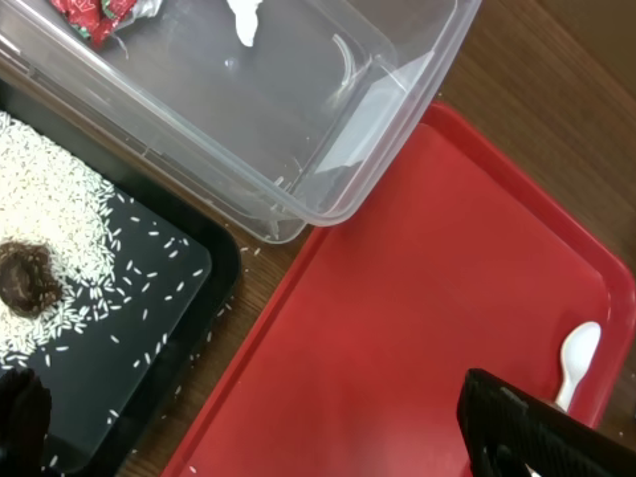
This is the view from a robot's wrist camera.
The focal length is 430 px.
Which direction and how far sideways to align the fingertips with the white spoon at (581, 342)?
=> right: 28.0 centimeters
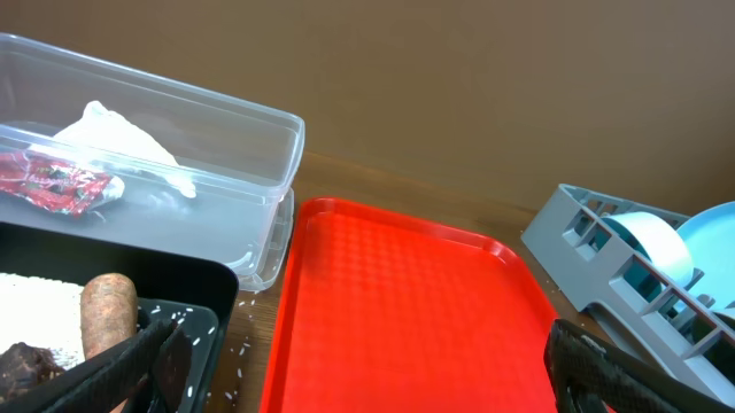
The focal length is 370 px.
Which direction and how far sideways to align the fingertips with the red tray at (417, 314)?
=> right: 4.8 centimeters
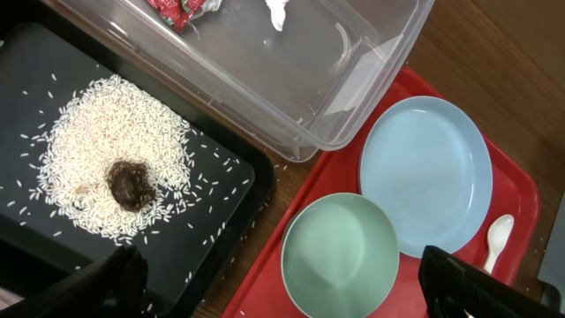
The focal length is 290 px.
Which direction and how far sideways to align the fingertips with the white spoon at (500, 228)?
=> right: 28.0 centimeters
